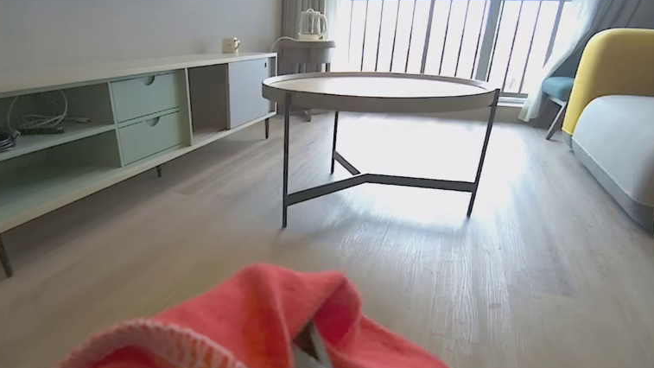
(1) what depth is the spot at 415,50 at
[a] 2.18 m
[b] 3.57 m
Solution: b
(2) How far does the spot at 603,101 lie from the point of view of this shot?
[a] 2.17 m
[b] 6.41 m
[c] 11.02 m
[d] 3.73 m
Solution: a
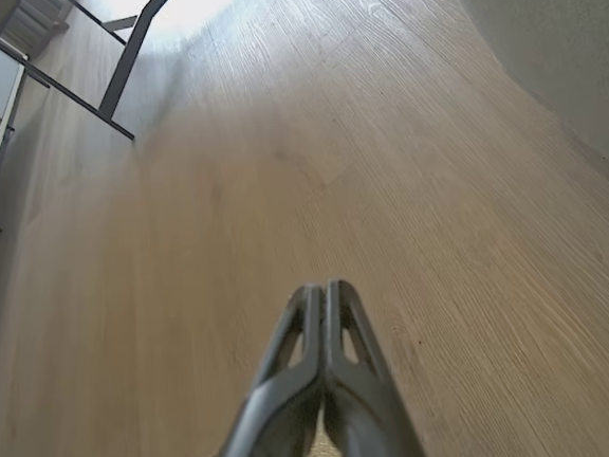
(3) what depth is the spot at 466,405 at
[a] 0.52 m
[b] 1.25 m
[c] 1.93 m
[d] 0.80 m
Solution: a
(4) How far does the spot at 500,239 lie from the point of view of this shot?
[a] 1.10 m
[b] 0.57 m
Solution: b
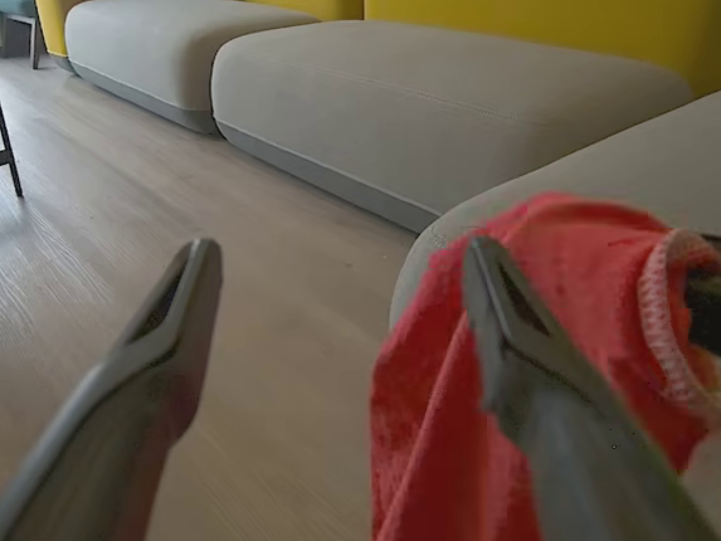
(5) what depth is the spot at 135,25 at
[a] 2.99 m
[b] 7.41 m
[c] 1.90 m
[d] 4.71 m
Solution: c
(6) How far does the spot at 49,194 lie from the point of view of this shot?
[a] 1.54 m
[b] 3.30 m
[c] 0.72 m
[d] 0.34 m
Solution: a
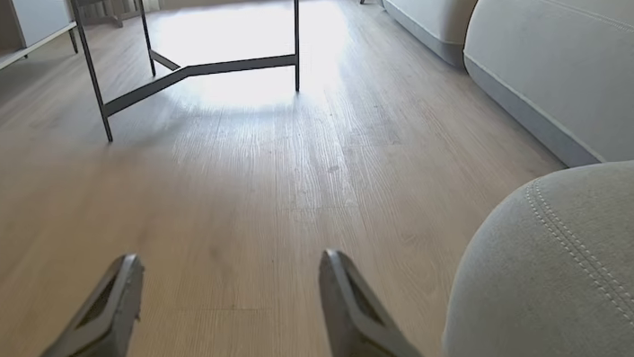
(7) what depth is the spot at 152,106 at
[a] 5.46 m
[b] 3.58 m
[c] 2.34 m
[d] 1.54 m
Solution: d
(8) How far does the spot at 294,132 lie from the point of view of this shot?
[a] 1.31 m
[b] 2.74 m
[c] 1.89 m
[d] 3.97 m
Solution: a
